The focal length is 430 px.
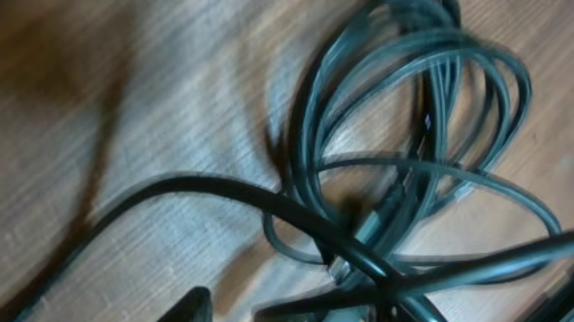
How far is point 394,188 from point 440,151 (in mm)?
24

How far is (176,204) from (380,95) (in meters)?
0.08

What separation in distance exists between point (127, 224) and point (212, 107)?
0.05 m

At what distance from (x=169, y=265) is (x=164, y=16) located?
0.08 meters

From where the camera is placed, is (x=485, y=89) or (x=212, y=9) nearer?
(x=212, y=9)

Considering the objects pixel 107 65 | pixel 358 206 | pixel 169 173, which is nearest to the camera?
pixel 107 65

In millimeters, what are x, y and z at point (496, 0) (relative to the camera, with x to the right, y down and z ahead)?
(79, -61, 160)

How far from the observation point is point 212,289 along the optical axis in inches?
6.46

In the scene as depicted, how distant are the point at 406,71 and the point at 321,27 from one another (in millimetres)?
37

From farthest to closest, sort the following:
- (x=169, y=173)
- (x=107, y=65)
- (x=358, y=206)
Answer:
(x=358, y=206) > (x=169, y=173) > (x=107, y=65)

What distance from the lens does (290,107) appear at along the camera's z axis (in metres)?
0.14

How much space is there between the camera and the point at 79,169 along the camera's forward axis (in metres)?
0.12

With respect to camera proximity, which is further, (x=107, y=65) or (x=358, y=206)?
(x=358, y=206)

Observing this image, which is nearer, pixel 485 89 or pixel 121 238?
pixel 121 238

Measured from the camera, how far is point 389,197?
179 mm

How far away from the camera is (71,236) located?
131 mm

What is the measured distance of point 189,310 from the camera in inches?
3.14

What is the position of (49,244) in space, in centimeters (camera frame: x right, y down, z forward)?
(-7.0, 2.5, 12.9)

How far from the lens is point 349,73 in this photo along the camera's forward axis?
0.481 feet

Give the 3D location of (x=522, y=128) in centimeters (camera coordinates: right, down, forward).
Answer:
(11.2, -1.5, 20.2)

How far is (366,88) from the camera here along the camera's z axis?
0.15 metres

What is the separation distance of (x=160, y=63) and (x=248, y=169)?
4.6cm

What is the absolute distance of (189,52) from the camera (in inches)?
4.79
